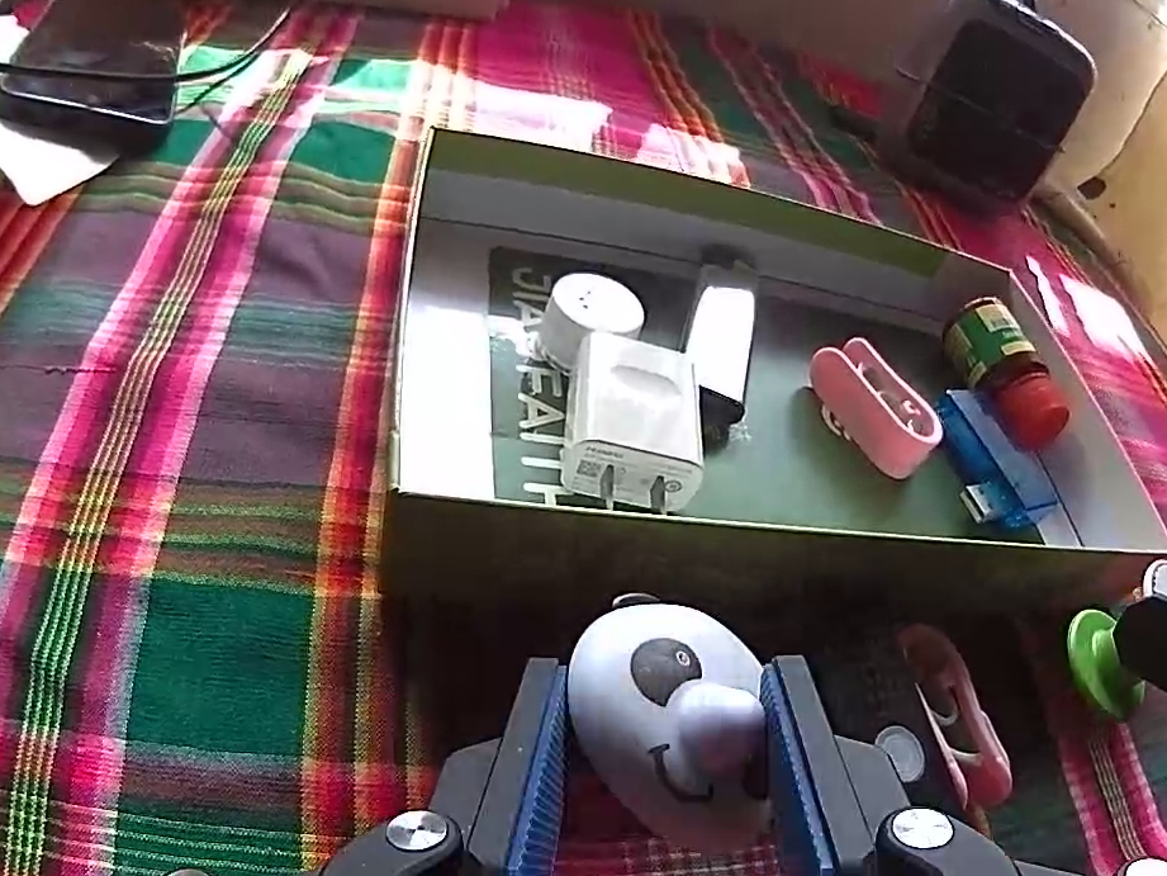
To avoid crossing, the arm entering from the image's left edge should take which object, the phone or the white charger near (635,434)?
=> the phone
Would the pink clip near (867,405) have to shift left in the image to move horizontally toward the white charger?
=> yes
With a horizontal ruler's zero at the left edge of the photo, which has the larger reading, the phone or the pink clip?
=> the pink clip
